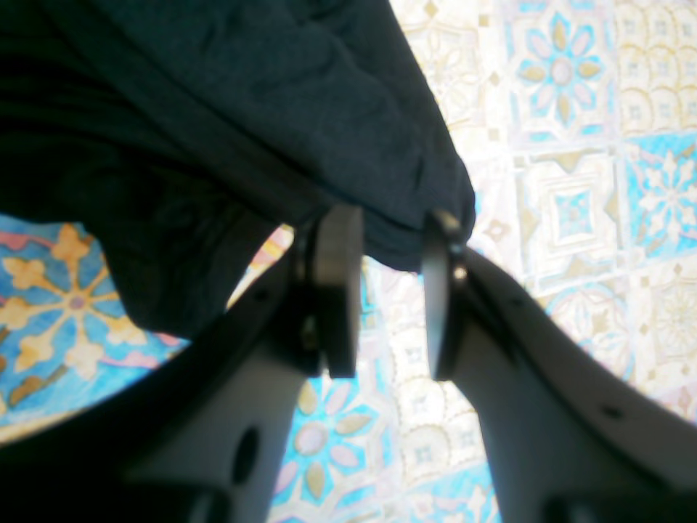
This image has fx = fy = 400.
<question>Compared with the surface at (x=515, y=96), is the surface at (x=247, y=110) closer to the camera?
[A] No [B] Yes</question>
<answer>B</answer>
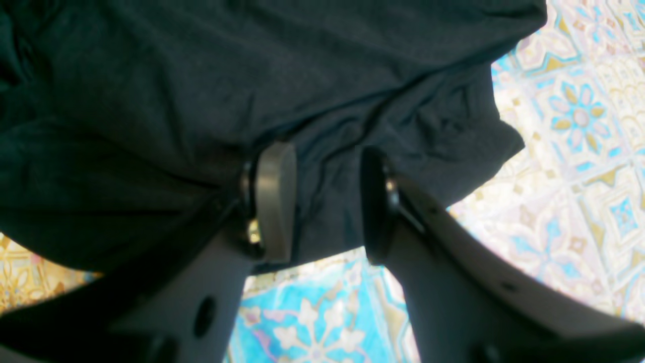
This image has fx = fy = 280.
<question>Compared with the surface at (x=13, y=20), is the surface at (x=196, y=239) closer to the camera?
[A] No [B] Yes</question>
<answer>B</answer>
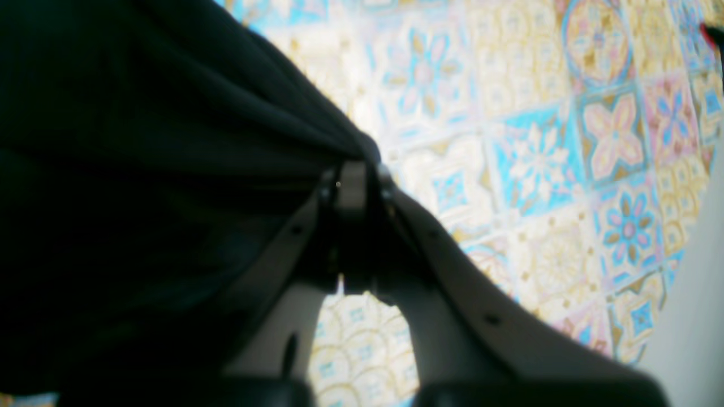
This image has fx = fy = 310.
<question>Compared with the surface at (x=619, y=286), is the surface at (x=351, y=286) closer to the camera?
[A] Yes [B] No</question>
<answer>A</answer>
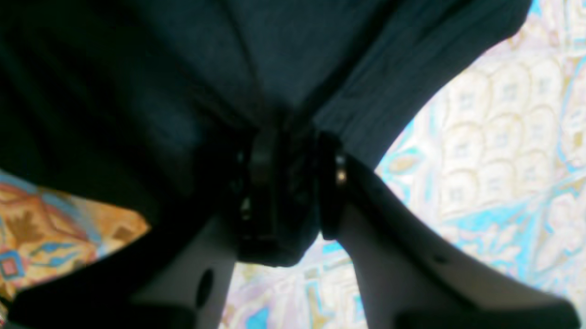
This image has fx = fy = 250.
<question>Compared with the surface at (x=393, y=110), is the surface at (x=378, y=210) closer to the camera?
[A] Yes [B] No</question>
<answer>A</answer>
